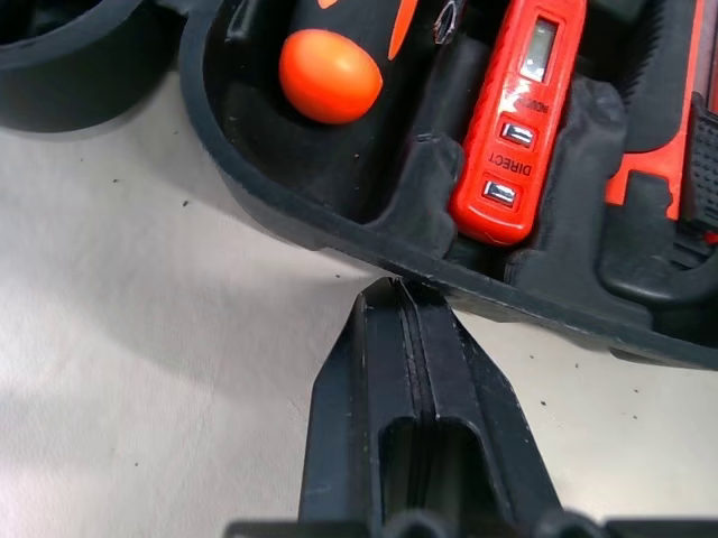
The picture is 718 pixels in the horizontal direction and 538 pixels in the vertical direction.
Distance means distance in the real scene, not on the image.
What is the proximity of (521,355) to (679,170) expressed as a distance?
0.209 feet

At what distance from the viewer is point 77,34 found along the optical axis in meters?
0.080

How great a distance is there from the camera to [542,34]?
11.1cm

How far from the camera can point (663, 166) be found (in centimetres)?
11.4

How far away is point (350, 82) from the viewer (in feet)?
0.320

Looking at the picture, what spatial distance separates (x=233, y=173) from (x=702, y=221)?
11.3 cm

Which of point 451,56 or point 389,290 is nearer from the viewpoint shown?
point 389,290

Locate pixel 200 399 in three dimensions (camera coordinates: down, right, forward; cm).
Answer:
(2.8, -3.5, 9.7)

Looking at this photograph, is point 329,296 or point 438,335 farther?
point 329,296

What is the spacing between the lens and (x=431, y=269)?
0.077 meters

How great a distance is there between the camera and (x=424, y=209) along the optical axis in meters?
0.094

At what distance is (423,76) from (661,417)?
11.0cm

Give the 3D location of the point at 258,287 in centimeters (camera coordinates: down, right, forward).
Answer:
(0.4, -2.3, 10.4)

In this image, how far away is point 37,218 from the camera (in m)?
0.098

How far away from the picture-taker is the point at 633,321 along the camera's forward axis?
9.9cm

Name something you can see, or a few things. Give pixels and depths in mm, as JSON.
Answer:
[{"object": "slim orange tester screwdriver", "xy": [519, 123], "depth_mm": 105}]

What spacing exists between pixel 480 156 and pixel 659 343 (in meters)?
0.054

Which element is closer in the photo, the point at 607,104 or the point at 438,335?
the point at 438,335
